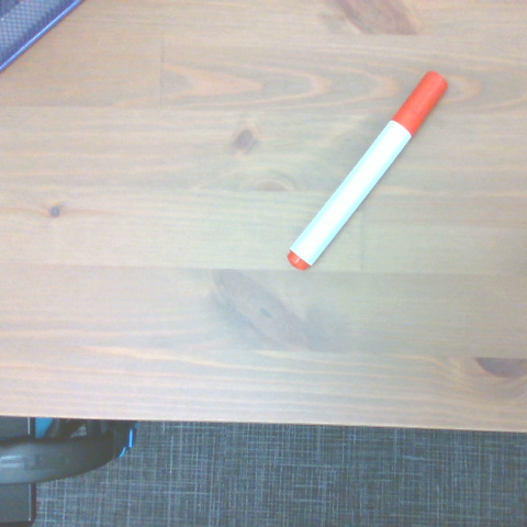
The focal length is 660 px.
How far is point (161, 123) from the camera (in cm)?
38.4
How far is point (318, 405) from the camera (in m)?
0.37
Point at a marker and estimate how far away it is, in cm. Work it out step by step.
Location: (413, 112)
Opposite edges: (293, 266), (441, 76)
Size in the image = √((441 − 293)² + (266 − 76)²) = 241 px
Physical size ≈ 13.2 cm
Distance from the camera = focal length × physical size ÷ size in the image = 660 × 13.2 ÷ 241 = 36.1 cm
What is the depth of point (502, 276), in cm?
37.3
